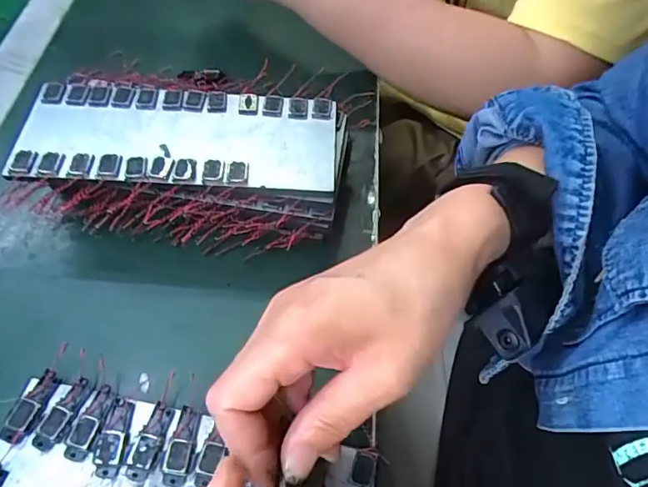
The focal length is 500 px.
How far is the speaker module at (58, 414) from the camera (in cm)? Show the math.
Endpoints: (85, 377), (39, 450)
Real span ≈ 4.7 cm
Span in pixels = √((85 − 39)² + (450 − 377)²) = 86 px
Distance from the camera = focal length × real span / span in pixels = 500 × 4.7 / 86 = 27.3 cm
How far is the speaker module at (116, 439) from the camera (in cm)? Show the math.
Endpoints: (122, 399), (102, 478)
Real span ≈ 4.4 cm
Span in pixels = √((122 − 102)² + (478 − 399)²) = 81 px
Distance from the camera = focal length × real span / span in pixels = 500 × 4.4 / 81 = 27.2 cm
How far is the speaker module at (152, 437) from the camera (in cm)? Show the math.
Endpoints: (165, 405), (132, 480)
Real span ≈ 4.5 cm
Span in pixels = √((165 − 132)² + (480 − 405)²) = 82 px
Distance from the camera = focal length × real span / span in pixels = 500 × 4.5 / 82 = 27.4 cm
